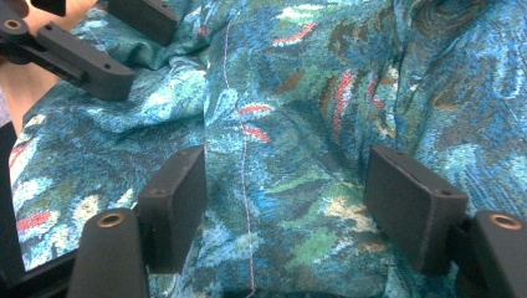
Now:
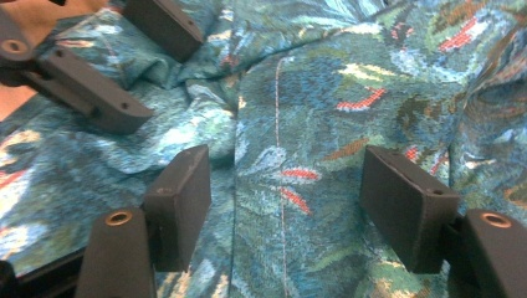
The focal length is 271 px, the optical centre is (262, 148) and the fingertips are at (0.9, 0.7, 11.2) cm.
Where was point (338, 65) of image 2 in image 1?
[276, 11]
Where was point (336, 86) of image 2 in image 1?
[273, 28]
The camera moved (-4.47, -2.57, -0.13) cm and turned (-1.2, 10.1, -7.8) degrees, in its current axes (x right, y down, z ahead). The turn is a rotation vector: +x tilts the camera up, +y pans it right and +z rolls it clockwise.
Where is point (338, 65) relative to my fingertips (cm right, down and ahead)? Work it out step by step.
Match in image 1: (276, 11)
Lens distortion: small
Corrected for the turn = (276, 11) rotated by (1.2, -10.1, 7.8) degrees = (247, 4)
Disparity in x = 247 - 338 = -91 px
Pixels from centre = 247 - 262 = -15 px
Depth = (focal length × move right - pixels from centre × move ahead) / disparity = (271 × (-4.47) - (-15) × (-0.13)) / (-91) = (-1211.37 - 1.95) / (-91) = -1213.32 / (-91) = 13.3 cm
Right of the camera = (x - centre x) × depth / focal length = (338 - 262) × 13.3 / 271 = 3.7 cm
Down from the camera = (y - centre y) × depth / focal length = (65 - 148) × 13.3 / 271 = -4.1 cm
From the fingertips = (right, down, depth) - fingertips = (3.7, -4.1, 13.3) - (0.9, 0.7, 11.2) = (2.8, -4.8, 2.1) cm
Between the fingers? no
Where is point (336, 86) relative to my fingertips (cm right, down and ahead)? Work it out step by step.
Match in image 1: (273, 28)
Lens distortion: small
Corrected for the turn = (273, 28) rotated by (1.2, -10.1, 7.8) degrees = (242, 20)
Disparity in x = 242 - 336 = -94 px
Pixels from centre = 242 - 262 = -20 px
Depth = (focal length × move right - pixels from centre × move ahead) / disparity = (271 × (-4.47) - (-20) × (-0.13)) / (-94) = (-1211.37 - 2.6) / (-94) = -1213.97 / (-94) = 12.9 cm
Right of the camera = (x - centre x) × depth / focal length = (336 - 262) × 12.9 / 271 = 3.5 cm
Down from the camera = (y - centre y) × depth / focal length = (86 - 148) × 12.9 / 271 = -3.0 cm
From the fingertips = (right, down, depth) - fingertips = (3.5, -3.0, 12.9) - (0.9, 0.7, 11.2) = (2.6, -3.7, 1.7) cm
Between the fingers? no
